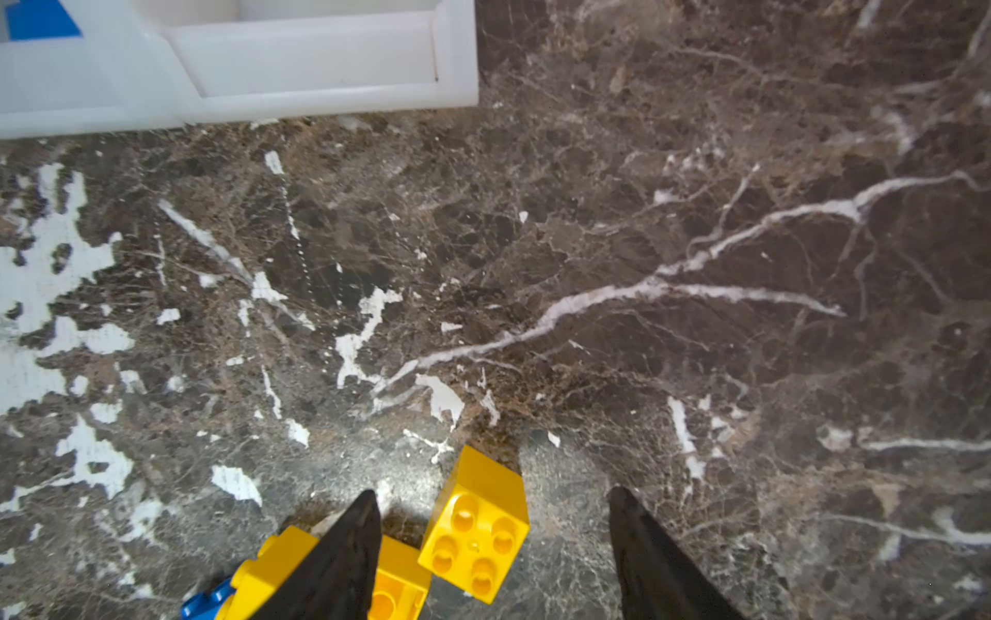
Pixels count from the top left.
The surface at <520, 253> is 0.0 in above the table.
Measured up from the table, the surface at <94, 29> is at 2.1 in.
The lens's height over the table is 6.6 in.
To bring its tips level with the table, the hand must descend 2.9 in.
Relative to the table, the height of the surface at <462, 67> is 1.5 in.
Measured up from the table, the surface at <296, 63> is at 1.6 in.
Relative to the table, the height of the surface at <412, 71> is 1.4 in.
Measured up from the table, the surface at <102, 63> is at 1.8 in.
